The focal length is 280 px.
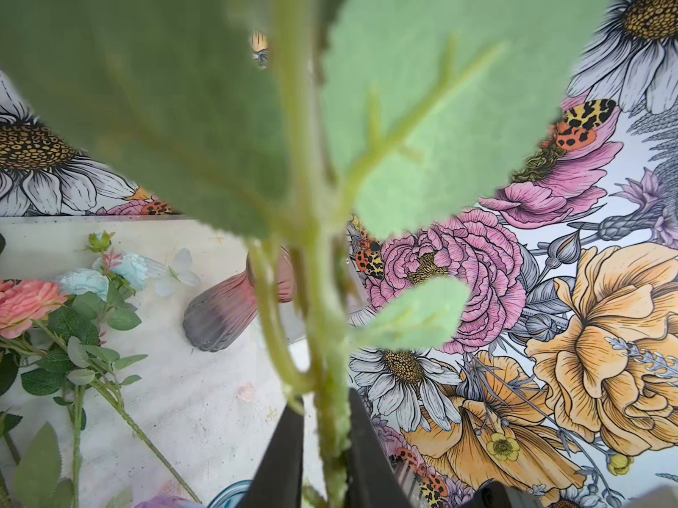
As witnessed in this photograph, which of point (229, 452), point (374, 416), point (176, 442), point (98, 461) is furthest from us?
point (374, 416)

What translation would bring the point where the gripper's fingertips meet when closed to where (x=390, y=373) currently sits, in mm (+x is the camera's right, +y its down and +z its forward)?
(140, 250, 682)

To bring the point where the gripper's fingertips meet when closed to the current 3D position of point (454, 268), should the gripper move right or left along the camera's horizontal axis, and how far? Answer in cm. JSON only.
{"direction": "right", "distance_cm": 26.7}

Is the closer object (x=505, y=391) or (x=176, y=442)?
(x=176, y=442)

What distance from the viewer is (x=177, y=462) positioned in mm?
410

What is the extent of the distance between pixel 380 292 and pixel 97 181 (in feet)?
2.07

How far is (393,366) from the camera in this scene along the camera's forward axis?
772 millimetres

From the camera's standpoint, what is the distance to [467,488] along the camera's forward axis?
0.71 metres

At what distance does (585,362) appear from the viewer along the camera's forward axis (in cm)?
57.3

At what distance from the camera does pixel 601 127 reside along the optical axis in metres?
0.52

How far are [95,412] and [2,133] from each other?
0.34 m

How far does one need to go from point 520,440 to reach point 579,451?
9.8cm

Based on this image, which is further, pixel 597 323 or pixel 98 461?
pixel 597 323

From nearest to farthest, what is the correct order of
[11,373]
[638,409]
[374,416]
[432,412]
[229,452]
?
[11,373] < [229,452] < [638,409] < [432,412] < [374,416]

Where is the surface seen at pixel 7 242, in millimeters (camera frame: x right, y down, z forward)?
(-470, -15, 382)

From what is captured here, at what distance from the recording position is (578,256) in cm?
55.7

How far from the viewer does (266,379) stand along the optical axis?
582mm

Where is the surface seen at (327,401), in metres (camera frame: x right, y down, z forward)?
(-0.003, 0.031, 0.064)

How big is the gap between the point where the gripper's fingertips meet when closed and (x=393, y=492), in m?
0.04

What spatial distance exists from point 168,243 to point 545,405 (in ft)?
2.74

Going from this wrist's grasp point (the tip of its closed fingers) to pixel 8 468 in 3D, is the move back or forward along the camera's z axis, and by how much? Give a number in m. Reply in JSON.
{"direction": "forward", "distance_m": 0.197}

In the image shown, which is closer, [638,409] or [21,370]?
[21,370]

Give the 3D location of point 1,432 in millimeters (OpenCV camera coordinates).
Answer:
(-342, 170, 277)

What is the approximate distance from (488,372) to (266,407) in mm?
488

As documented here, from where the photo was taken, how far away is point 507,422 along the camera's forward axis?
65.4cm

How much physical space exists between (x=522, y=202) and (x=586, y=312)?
224 mm

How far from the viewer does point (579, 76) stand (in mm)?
520
